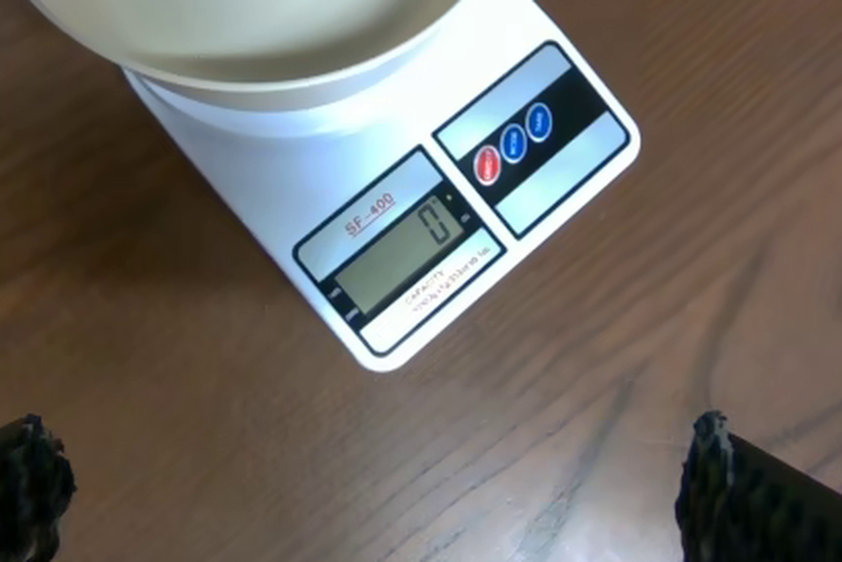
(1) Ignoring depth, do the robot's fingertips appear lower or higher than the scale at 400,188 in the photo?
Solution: Lower
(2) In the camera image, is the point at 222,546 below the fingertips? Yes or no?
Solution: Yes
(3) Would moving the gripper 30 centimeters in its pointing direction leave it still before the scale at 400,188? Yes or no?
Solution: No
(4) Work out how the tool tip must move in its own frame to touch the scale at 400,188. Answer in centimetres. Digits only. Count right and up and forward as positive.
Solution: [+0.9, -2.9, +17.5]
